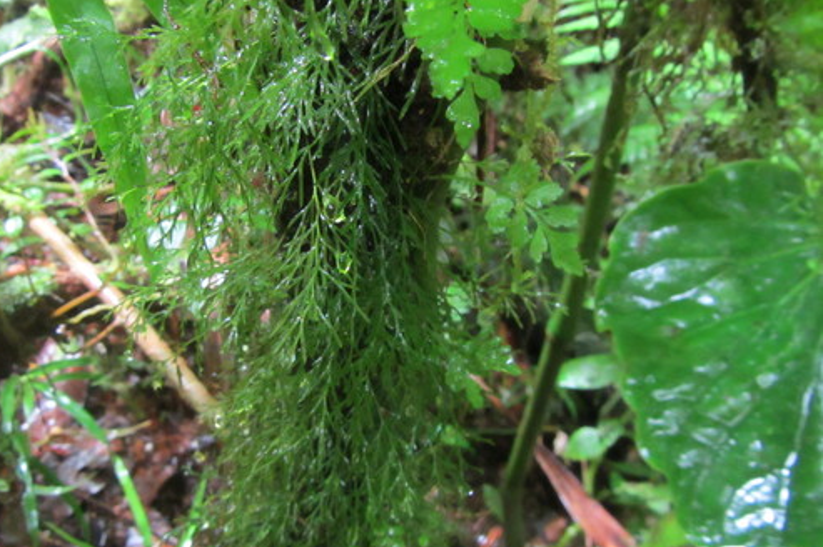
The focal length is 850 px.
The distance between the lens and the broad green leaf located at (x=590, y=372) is 0.592m.
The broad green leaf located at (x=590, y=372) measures 0.022m across.
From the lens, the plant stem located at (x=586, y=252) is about 0.515m away.
